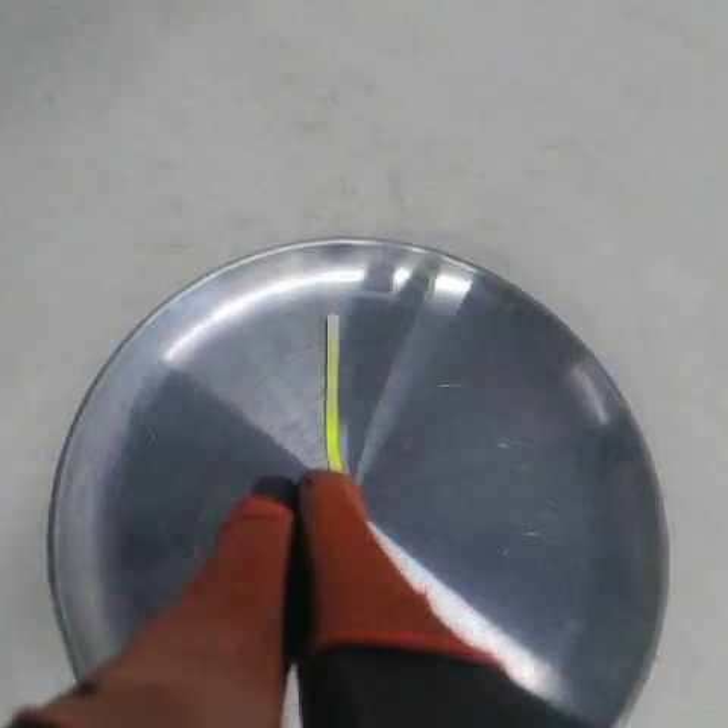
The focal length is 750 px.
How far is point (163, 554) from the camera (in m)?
0.32
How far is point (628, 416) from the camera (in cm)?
33.4
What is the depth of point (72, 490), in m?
0.33
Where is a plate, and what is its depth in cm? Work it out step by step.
Location: (496, 455)
Edges: (66, 442), (658, 497)
Apparent size = √((658 - 66)² + (497 - 442)²) = 595 px
Actual size ≈ 25.9 cm
Depth = focal length · actual size / apparent size = 750 · 25.9 / 595 = 32.6 cm
